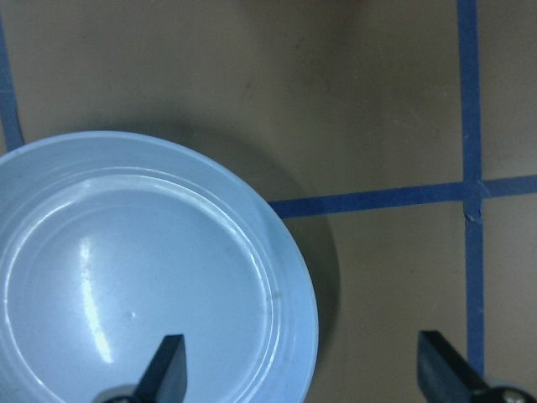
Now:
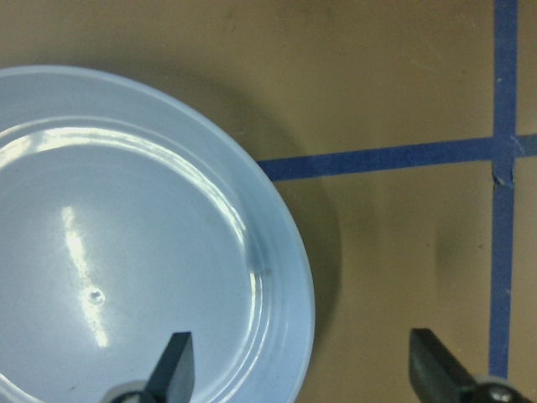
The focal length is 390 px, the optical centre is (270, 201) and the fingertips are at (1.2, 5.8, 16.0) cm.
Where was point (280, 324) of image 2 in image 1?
[288, 340]
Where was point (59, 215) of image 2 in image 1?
[103, 247]
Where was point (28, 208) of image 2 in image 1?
[77, 242]
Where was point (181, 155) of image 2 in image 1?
[207, 198]
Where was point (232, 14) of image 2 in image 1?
[250, 85]
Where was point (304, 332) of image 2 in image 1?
[309, 346]
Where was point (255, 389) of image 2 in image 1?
[266, 398]
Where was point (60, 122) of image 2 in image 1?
[107, 171]
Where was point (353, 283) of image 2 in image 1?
[350, 304]
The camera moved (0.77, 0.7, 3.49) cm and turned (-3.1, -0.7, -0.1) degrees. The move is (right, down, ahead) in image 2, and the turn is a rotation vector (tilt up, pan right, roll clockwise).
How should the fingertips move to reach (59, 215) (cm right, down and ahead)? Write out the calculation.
Same point in image 1: (103, 247)
Lens distortion: small
Corrected for the turn = (103, 247) rotated by (3.1, 0.7, 0.1) degrees = (109, 225)
Parallax in x = 109 - 59 = 50 px
Pixels from centre = 109 - 270 = -161 px
Depth = (focal length × move right - pixels from centre × move ahead) / parallax = (390 × 0.77 - (-161) × 3.49) / 50 = (300.3 - (-561.89)) / 50 = 862.19 / 50 = 17.2 cm
Right of the camera = (x - centre x) × depth / focal length = (59 - 270) × 17.2 / 390 = -9.3 cm
Down from the camera = (y - centre y) × depth / focal length = (215 - 201) × 17.2 / 390 = 0.6 cm
From the fingertips = (right, down, depth) - fingertips = (-9.3, 0.6, 17.2) - (1.2, 5.8, 16.0) = (-10.5, -5.2, 1.2) cm
Would closing now pinch that exact spot? no
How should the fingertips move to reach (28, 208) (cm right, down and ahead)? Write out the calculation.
Same point in image 1: (77, 242)
Lens distortion: small
Corrected for the turn = (77, 242) rotated by (3.1, 0.7, 0.1) degrees = (84, 220)
Parallax in x = 84 - 28 = 56 px
Pixels from centre = 84 - 270 = -186 px
Depth = (focal length × move right - pixels from centre × move ahead) / parallax = (390 × 0.77 - (-186) × 3.49) / 56 = (300.3 - (-649.14)) / 56 = 949.44 / 56 = 17.0 cm
Right of the camera = (x - centre x) × depth / focal length = (28 - 270) × 17.0 / 390 = -10.5 cm
Down from the camera = (y - centre y) × depth / focal length = (208 - 201) × 17.0 / 390 = 0.3 cm
From the fingertips = (right, down, depth) - fingertips = (-10.5, 0.3, 17.0) - (1.2, 5.8, 16.0) = (-11.7, -5.5, 1.0) cm
Would closing now pinch that exact spot? no
